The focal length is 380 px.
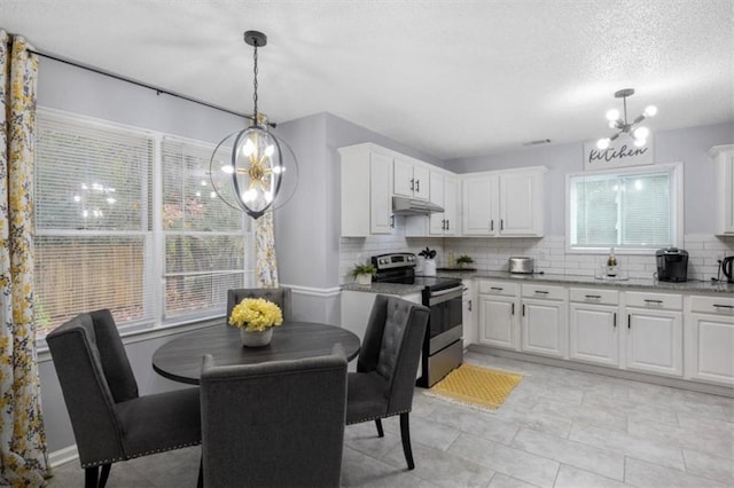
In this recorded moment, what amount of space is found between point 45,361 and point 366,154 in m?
2.77

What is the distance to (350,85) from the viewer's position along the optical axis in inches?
112

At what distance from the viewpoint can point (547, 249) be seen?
4.67 m

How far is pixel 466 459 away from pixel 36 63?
3559 mm

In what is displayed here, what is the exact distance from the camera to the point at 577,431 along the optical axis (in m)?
2.71

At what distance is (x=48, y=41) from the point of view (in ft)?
7.27

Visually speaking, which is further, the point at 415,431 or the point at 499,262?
the point at 499,262

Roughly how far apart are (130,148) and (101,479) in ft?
7.00

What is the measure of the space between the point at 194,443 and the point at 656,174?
4.92 meters

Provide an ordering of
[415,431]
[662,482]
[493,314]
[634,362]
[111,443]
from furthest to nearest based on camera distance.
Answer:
[493,314] > [634,362] > [415,431] > [662,482] > [111,443]

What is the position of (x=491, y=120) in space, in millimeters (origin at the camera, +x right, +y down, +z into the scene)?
(1211, -1200, 3666)

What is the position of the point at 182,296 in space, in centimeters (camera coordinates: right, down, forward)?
(-151, 43, 309)

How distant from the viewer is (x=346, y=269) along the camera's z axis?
371cm

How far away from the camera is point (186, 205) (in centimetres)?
311

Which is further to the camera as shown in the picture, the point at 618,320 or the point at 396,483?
the point at 618,320

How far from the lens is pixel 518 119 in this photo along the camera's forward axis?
363cm

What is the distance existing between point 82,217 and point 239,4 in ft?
5.78

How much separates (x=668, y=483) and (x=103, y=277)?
377 cm

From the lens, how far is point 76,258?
251 centimetres

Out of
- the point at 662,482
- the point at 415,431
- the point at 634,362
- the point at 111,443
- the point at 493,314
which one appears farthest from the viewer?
the point at 493,314

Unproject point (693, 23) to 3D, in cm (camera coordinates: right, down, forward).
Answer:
(174, -118, 201)

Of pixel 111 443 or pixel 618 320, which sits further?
pixel 618 320

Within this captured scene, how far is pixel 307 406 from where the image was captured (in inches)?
52.0
